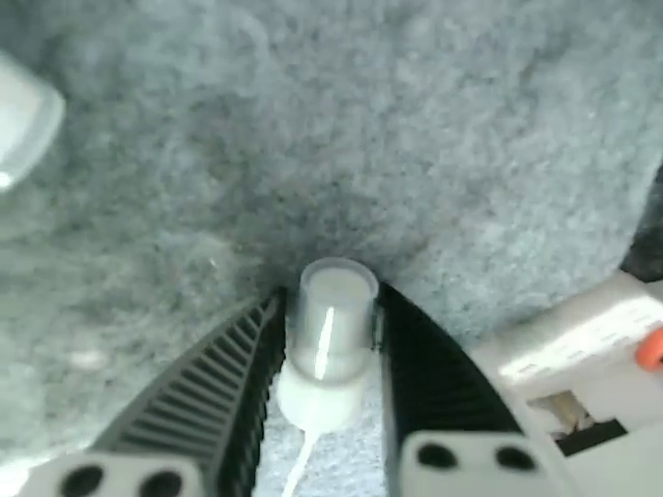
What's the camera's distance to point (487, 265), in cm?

13.2 cm

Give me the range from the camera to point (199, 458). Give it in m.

0.080 m

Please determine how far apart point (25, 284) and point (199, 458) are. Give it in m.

0.057 m

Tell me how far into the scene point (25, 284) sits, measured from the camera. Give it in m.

0.102 m

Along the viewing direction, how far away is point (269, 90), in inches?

3.7 in

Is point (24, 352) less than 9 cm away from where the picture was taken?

no

